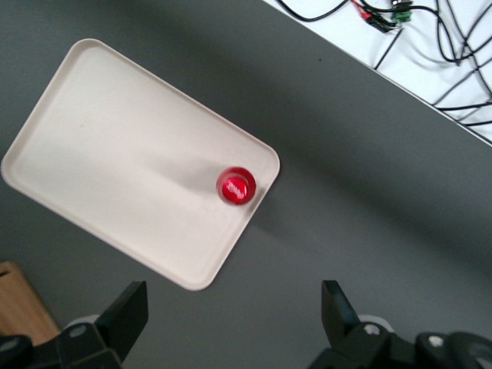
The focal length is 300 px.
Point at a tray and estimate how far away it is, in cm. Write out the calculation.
Pixel: (115, 150)
Edges: (38, 103), (243, 228)
Size in the image = √((243 - 38)² + (228 - 103)²) = 240 px
True size ≈ 38.5 cm
Distance from the camera = focal length × true size / size in the image = 300 × 38.5 / 240 = 48.1 cm
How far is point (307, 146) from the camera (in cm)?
49.5
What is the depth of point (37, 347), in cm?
10.1
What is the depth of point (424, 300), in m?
0.516
